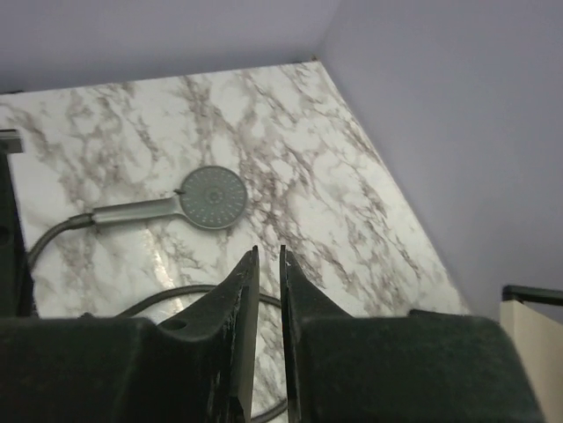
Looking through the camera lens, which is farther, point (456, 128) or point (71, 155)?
point (456, 128)

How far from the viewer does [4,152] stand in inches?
6.04

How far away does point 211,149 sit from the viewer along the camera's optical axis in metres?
0.665

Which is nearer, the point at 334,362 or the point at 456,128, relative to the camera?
the point at 334,362

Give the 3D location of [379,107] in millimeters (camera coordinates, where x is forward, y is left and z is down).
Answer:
(786, -218, -240)

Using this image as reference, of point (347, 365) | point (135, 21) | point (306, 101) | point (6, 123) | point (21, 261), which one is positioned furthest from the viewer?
point (306, 101)

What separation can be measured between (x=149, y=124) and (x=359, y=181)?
1.453ft

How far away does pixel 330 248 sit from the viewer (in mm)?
666

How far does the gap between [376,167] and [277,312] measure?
16.25 inches

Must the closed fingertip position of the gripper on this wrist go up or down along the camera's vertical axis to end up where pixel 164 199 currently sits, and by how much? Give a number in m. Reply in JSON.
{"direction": "up", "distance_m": 0.042}

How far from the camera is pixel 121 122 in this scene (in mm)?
623

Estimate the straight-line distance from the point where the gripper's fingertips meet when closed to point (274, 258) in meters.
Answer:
0.472

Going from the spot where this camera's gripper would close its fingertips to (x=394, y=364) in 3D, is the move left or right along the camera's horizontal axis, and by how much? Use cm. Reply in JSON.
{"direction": "right", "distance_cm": 1.6}

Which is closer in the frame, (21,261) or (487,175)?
(21,261)

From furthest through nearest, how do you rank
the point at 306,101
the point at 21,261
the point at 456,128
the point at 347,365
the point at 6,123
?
the point at 306,101
the point at 456,128
the point at 6,123
the point at 21,261
the point at 347,365

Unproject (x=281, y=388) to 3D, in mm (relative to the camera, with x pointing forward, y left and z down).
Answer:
(532, 3, 270)

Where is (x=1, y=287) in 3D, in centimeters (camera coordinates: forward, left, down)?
(15.8, 13.1, 3.4)

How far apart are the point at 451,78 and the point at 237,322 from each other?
68.4 cm

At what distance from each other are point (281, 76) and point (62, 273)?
23.85 inches

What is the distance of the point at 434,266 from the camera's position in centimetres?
73.7

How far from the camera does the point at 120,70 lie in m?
0.672

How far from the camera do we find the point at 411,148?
74.6 cm

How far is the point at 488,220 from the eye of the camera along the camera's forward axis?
646mm

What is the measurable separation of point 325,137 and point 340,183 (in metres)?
0.117

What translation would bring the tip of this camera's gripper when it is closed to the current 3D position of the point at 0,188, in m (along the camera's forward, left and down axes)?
(0.006, 0.123, -0.031)

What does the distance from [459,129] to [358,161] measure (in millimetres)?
218

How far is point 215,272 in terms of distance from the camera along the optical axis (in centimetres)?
57.1
